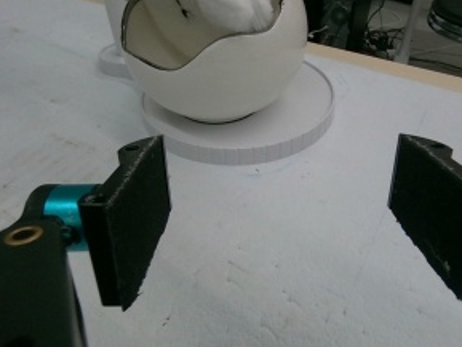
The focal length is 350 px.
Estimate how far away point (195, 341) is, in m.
0.163
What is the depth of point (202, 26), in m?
0.262
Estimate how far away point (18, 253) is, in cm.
6.5
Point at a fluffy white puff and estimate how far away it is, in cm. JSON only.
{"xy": [234, 5], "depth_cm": 18.6}
